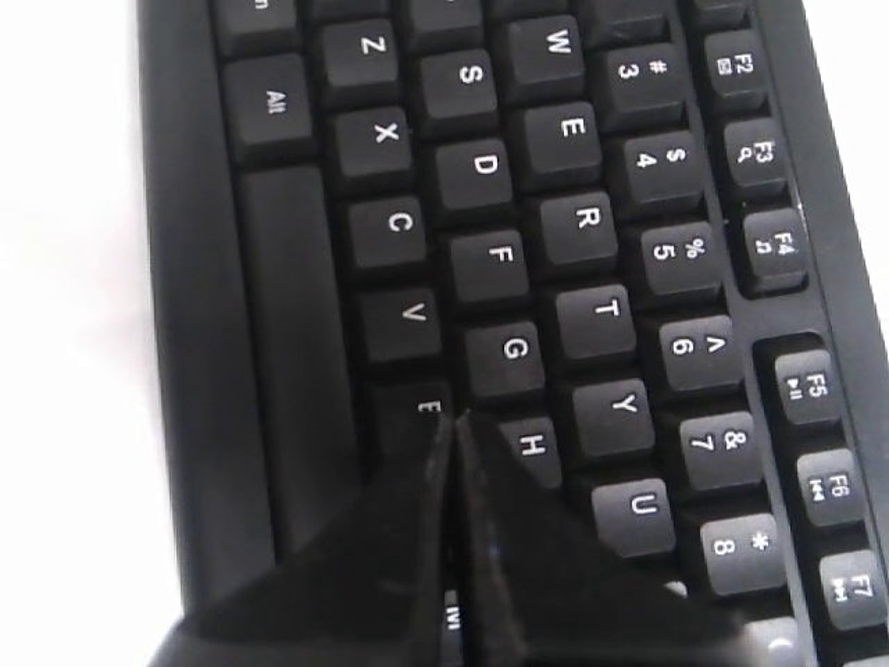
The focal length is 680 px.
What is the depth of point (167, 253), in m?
0.140
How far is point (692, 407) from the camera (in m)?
0.134
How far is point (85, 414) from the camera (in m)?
0.147
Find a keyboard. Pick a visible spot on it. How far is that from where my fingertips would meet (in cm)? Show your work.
Where the fingertips would meet: at (452, 497), depth ≈ 12.0 cm
Keyboard: at (557, 216), depth ≈ 13.7 cm
Ahead = object depth − fingertip depth = 13.7 − 12.0 = 1.7 cm
Right of the fingertips ≈ 2.1 cm
Down from the fingertips ≈ -5.2 cm
Distance = √(ahead² + right² + down²) = √(1.7² + 2.1² + (-5.2)²) = 5.9 cm
